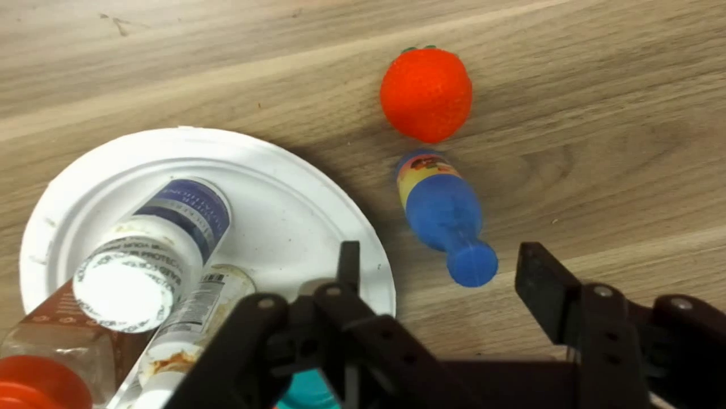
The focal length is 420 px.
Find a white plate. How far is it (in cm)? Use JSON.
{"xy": [283, 204], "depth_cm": 24.4}
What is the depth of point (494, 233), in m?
0.26
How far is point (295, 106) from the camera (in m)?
0.23
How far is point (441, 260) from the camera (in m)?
0.27
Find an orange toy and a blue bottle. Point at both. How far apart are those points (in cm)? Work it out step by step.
Orange toy: pixel (426, 96), depth ≈ 18.7 cm
Blue bottle: pixel (446, 211), depth ≈ 16.8 cm
Gap across the image ≈ 5.2 cm
Depth gap = 18.7 − 16.8 = 1.9 cm
Total distance = √(gap across the image² + depth gap²) = √(5.2² + 1.9²) = 5.5 cm
